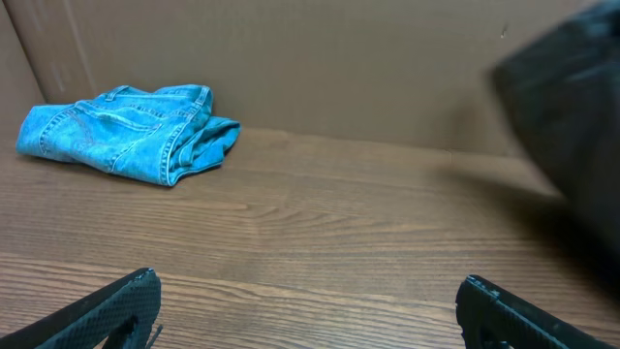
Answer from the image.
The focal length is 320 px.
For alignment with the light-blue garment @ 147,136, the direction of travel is left.
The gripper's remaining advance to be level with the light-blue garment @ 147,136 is 350 mm.
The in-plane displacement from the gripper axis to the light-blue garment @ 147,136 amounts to 231 mm left and 73 mm down.
